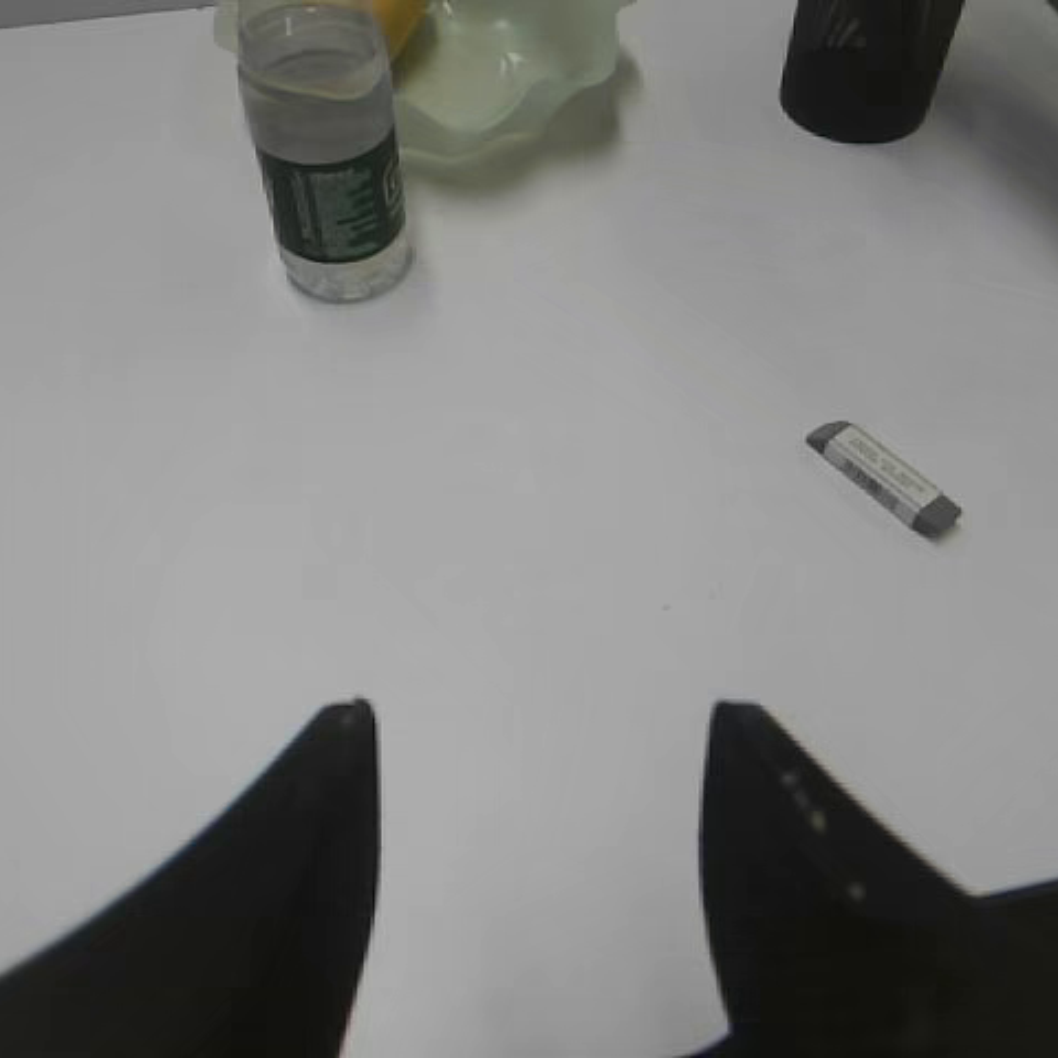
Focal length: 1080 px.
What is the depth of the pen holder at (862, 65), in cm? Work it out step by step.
Physical size ≈ 7.5 cm
Opposite edges: (783, 71), (940, 71)
Size in the image = 940 − 783 = 157 px
Depth = focal length × physical size / size in the image = 1080 × 7.5 / 157 = 51.6 cm
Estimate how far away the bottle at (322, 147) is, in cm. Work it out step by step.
Physical size ≈ 5.5 cm
Opposite edges: (259, 155), (395, 139)
Size in the image = √((395 − 259)² + (155 − 139)²) = 137 px
Depth = focal length × physical size / size in the image = 1080 × 5.5 / 137 = 43.4 cm
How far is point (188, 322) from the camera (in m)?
0.484
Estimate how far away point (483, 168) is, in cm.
54.9
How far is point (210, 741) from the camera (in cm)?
36.5
